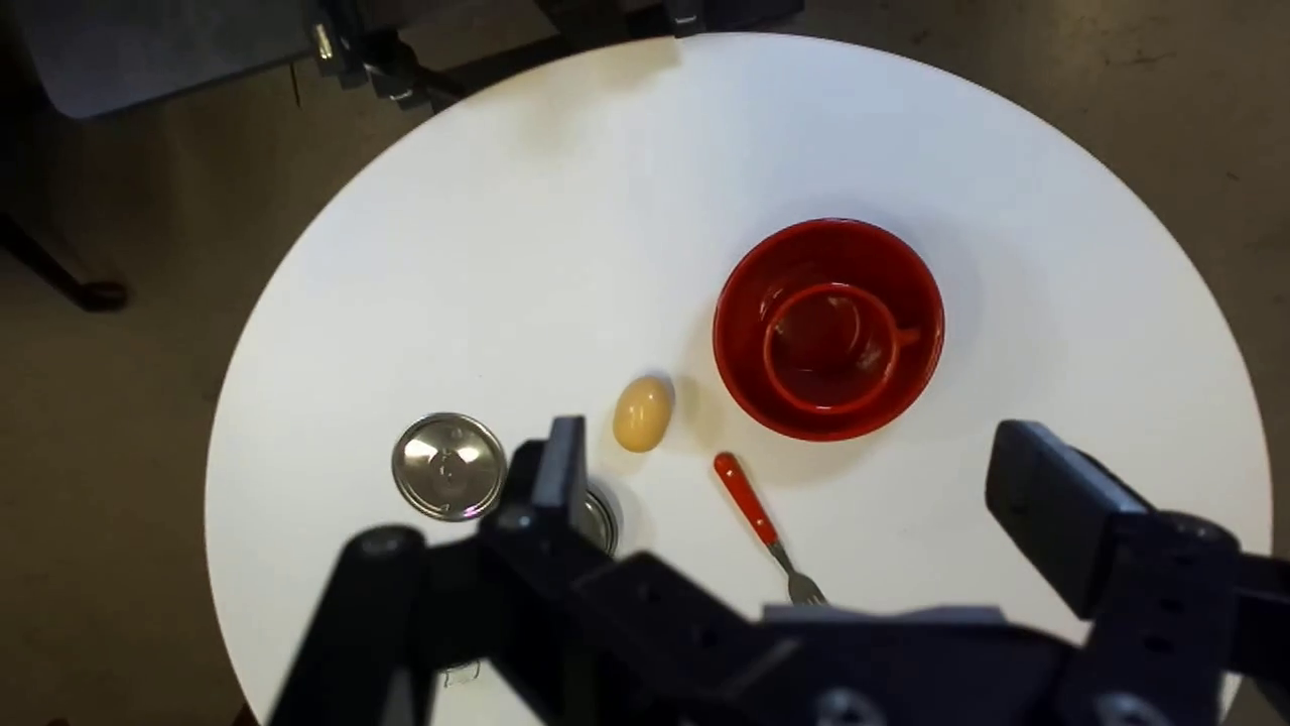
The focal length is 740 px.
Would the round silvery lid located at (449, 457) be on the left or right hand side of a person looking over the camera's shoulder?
Left
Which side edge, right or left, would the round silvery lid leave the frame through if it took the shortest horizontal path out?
Left
